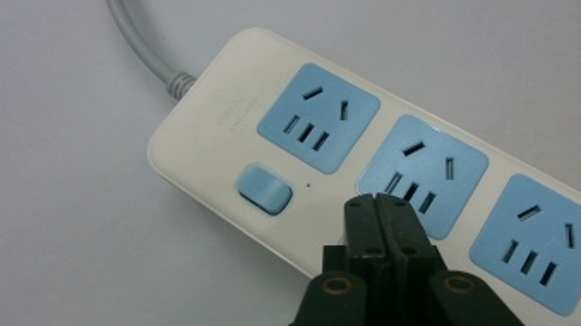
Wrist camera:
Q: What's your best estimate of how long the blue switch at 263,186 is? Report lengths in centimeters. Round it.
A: 2cm
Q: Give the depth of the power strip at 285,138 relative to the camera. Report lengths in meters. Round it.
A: 0.13m
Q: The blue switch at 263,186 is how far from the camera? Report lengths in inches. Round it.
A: 5in
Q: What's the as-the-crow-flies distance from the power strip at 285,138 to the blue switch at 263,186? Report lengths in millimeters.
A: 19mm
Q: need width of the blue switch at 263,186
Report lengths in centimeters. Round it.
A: 1cm
